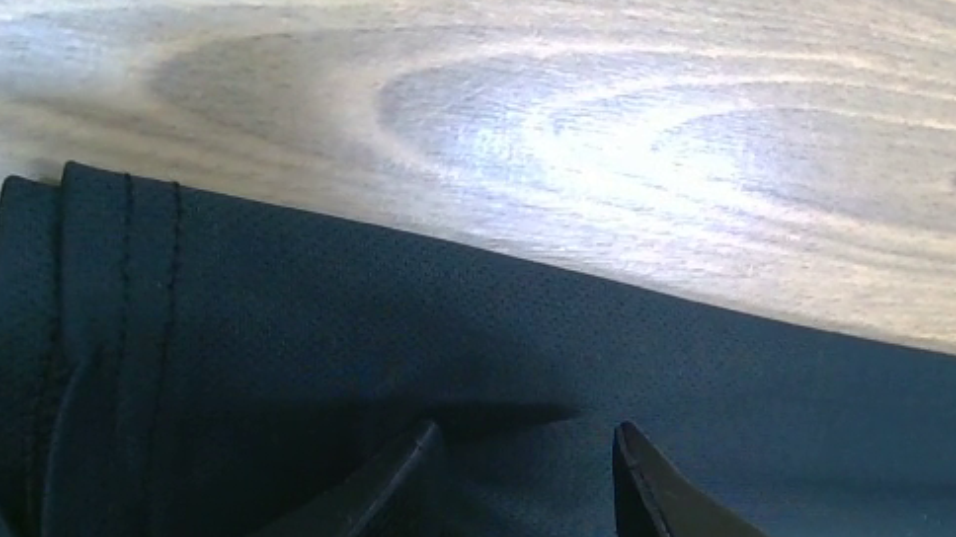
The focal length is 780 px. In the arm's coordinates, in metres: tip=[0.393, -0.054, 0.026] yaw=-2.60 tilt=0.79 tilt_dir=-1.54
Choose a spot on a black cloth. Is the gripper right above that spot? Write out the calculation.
Black cloth: at (261, 344)
Going straight down, the gripper lands at: (496, 422)
Error right in the picture ≈ -0.045 m
Error up in the picture ≈ 0.021 m
Picture right, in the arm's axes = (cos(yaw), sin(yaw)) = (cos(-2.60), sin(-2.60)) = (-0.857, -0.516)
Picture up, in the arm's axes = (-sin(yaw), cos(yaw)) = (0.516, -0.857)
Move = error right × picture right + error up × picture up = -0.045 × (-0.857, -0.516) + 0.021 × (0.516, -0.857) = (0.049, 0.005) m
New position = tip + move = (0.393, -0.054) + (0.049, 0.005) = (0.442, -0.049) m
Distance to move = √(0.049² + 0.005²) = 0.049 m
Lined up (within 0.02 m)? 0.049 ≥ 0.02, so no
